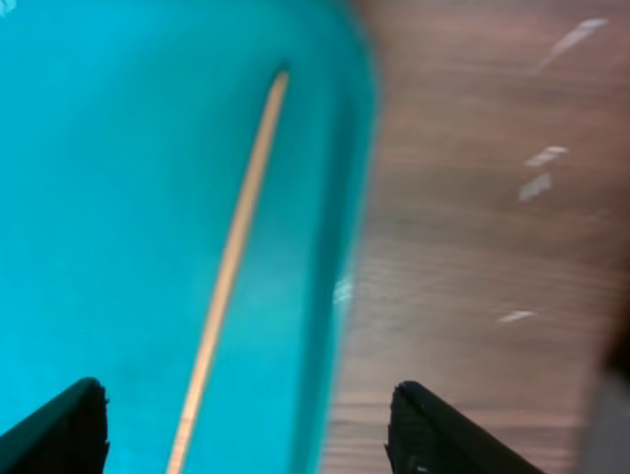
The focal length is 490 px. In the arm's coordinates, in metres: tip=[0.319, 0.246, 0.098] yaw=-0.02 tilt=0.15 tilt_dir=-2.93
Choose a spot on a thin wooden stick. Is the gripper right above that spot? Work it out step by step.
Thin wooden stick: pixel (248, 193)
Going straight down, the gripper lands at: (286, 203)
Gap right in the image ≈ -0.014 m
Gap up in the image ≈ 0.003 m
Image right, in the arm's axes = (cos(yaw), sin(yaw)) = (cos(-0.02), sin(-0.02)) = (1.000, -0.020)
Image up, in the arm's axes = (-sin(yaw), cos(yaw)) = (0.020, 1.000)
Move = gap right · image right + gap up · image up = -0.014 · (1.000, -0.020) + 0.003 · (0.020, 1.000) = (-0.014, 0.003) m
Goal = tip + move = (0.319, 0.246) + (-0.014, 0.003) = (0.305, 0.249) m
Distance to move = √((-0.014)² + 0.003²) = 0.014 m
Lined up (within 0.02 m)? 0.014 < 0.02, so yes
